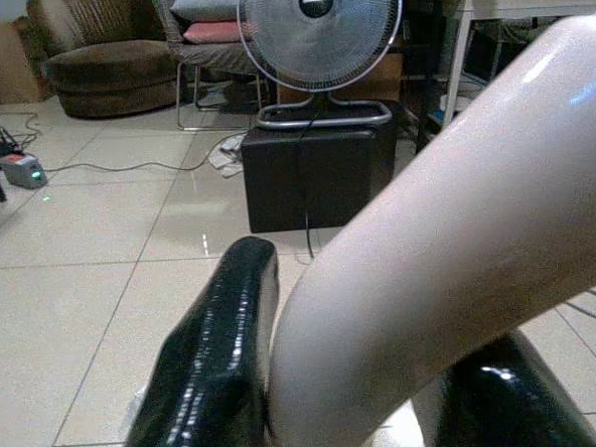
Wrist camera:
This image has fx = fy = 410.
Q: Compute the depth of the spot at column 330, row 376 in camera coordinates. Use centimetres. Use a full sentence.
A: The distance from the camera to the spot at column 330, row 376 comes out to 6.1 centimetres.
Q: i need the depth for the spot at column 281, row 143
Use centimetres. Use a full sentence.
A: From the viewpoint of this photo, the spot at column 281, row 143 is 106.2 centimetres away.
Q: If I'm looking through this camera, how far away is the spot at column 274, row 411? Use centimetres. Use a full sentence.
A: Seen from the camera, the spot at column 274, row 411 lies at a depth of 6.6 centimetres.
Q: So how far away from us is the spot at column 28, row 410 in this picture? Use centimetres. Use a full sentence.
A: From the look of it, the spot at column 28, row 410 is 77.6 centimetres from the camera.
